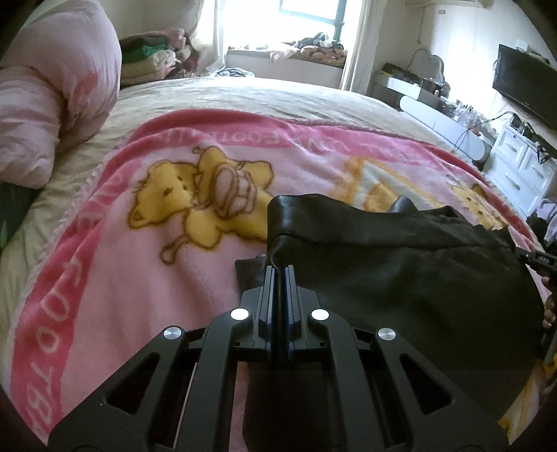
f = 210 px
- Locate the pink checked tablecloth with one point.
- No pink checked tablecloth in view, so I can't say.
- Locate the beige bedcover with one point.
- x=260, y=93
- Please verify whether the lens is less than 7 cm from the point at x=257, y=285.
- Nope
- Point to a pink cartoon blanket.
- x=139, y=278
